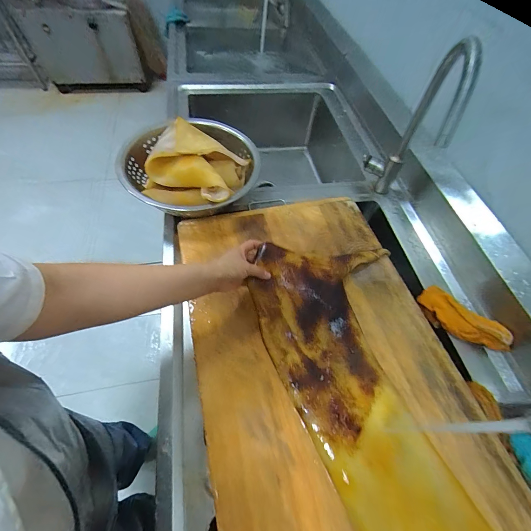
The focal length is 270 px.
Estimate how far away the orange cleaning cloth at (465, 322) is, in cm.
54.6
